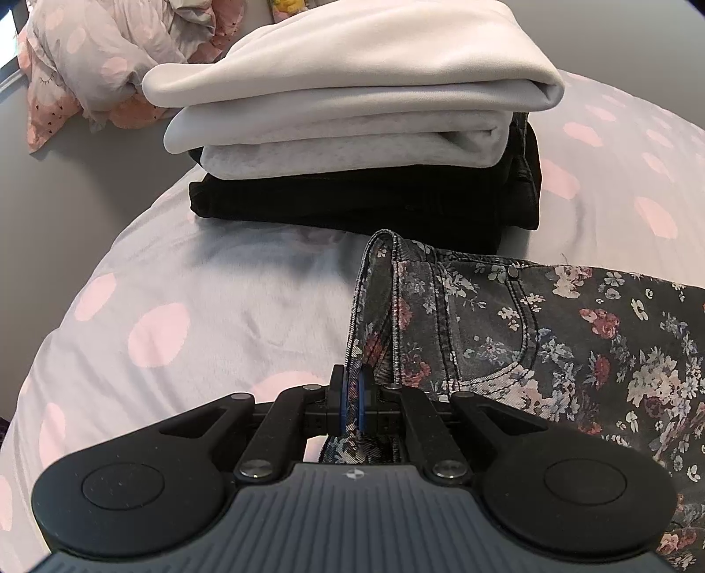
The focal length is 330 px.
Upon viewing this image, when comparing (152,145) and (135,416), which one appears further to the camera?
(152,145)

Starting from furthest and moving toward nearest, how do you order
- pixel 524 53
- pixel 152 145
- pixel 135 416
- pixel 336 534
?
pixel 152 145 → pixel 135 416 → pixel 524 53 → pixel 336 534

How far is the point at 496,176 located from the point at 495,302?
0.285 ft

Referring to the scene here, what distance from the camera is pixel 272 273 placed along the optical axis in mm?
244

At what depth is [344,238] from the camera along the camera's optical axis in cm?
25.6

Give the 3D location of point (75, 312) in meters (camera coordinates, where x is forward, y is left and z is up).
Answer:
(0.260, 0.301, -0.020)

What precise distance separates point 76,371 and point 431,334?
29.9cm

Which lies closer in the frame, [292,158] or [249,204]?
[292,158]

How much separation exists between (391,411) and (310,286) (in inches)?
5.82

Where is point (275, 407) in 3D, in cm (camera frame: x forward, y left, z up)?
(9.1, 2.3, -3.3)

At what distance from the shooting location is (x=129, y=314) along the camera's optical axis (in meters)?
0.244

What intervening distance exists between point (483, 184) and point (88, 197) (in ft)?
4.115

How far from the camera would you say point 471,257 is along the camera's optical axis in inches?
8.13

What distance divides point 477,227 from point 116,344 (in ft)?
0.997

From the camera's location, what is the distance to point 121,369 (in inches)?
8.28

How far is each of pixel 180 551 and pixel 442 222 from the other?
0.729 feet

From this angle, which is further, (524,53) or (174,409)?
(174,409)

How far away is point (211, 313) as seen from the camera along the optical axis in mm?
231

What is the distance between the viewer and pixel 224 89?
14.9 centimetres

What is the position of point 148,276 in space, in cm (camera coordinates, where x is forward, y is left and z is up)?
(26.8, 19.3, 1.7)

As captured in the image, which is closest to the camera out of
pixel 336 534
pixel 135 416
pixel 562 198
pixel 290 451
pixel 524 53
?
pixel 336 534

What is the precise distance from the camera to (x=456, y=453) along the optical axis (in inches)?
2.56

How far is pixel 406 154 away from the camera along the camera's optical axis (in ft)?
0.578
